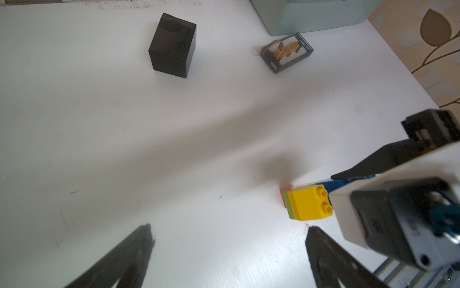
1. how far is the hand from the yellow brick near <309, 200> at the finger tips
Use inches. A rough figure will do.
5
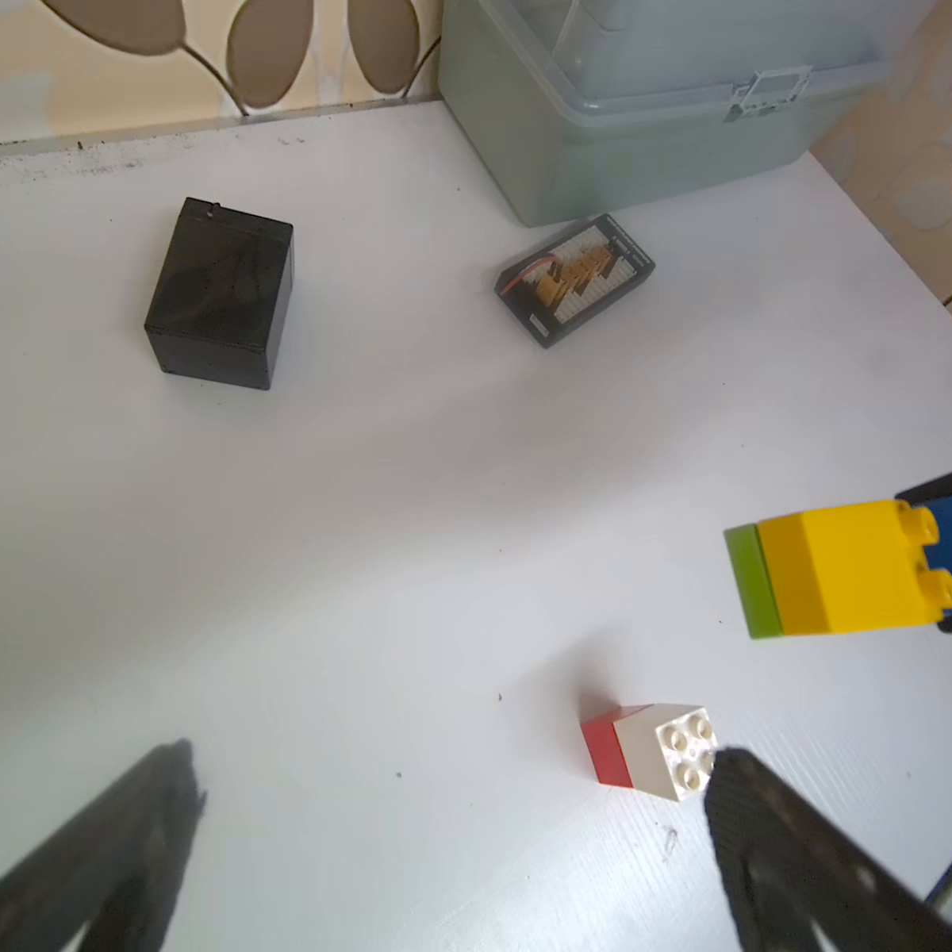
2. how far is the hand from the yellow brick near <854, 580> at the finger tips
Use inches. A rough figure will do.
5
